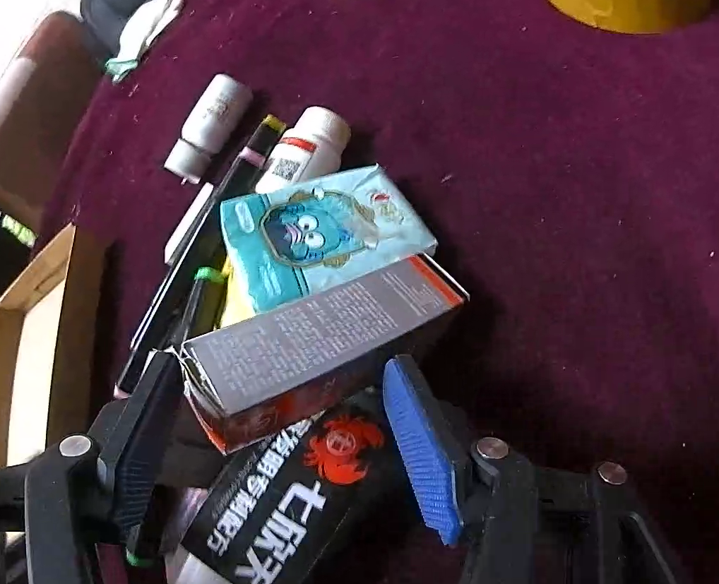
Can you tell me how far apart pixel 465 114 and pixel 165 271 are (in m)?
0.216

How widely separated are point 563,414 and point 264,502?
0.103 metres

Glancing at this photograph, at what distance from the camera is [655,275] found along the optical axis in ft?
0.421

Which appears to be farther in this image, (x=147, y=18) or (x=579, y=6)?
(x=147, y=18)

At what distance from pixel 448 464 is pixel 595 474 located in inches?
1.30

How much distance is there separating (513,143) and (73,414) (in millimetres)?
314

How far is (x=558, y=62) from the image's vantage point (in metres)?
0.173

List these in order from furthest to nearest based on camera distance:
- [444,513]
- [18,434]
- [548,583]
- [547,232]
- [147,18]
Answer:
[147,18] > [18,434] > [547,232] > [548,583] > [444,513]

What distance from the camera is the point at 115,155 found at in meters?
0.427

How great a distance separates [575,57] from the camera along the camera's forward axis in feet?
0.552

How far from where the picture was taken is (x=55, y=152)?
4.207ft

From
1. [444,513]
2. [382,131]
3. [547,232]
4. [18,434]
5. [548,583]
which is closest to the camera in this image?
[444,513]

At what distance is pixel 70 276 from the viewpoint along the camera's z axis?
28.9 centimetres

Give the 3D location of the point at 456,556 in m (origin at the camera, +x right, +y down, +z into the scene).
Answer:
(0.037, 0.092, 0.130)

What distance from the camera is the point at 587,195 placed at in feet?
0.494

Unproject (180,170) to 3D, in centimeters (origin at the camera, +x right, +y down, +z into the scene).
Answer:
(-12.3, -8.4, 27.7)

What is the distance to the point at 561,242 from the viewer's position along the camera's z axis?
152 millimetres

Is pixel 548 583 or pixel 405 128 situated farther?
pixel 405 128

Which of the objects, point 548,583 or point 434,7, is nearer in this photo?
point 548,583

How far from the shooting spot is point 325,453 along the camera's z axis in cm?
13.8

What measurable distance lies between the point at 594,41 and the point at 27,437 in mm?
515

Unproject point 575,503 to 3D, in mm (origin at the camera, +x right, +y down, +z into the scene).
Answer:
(45, 42, 73)

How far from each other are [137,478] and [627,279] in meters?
0.157
